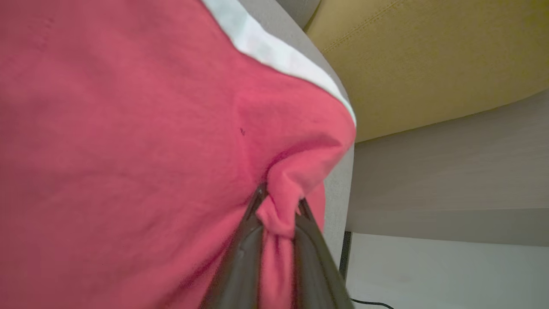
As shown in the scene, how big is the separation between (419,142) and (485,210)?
7.12 inches

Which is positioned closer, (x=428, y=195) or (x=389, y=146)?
(x=428, y=195)

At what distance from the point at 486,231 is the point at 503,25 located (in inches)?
16.46

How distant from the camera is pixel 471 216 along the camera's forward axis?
1.315 feet

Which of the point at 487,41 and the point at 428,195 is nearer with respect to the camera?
the point at 487,41

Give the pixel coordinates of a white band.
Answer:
[275, 51]

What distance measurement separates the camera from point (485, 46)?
0.953 ft

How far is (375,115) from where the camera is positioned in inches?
18.44

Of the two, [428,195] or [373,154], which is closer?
[428,195]

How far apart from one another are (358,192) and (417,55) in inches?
13.25

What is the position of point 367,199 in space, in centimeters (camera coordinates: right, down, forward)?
(23.7, 7.0, 54.0)

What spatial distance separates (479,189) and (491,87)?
0.179 m

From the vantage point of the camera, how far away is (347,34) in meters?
0.351

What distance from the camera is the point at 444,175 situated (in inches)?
16.52

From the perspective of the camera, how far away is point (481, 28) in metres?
0.272

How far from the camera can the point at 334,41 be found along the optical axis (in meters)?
0.367

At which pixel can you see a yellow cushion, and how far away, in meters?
(429, 56), 0.324 meters

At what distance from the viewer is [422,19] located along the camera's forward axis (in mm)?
287

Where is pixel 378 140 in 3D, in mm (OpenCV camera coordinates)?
(273, -81, 554)
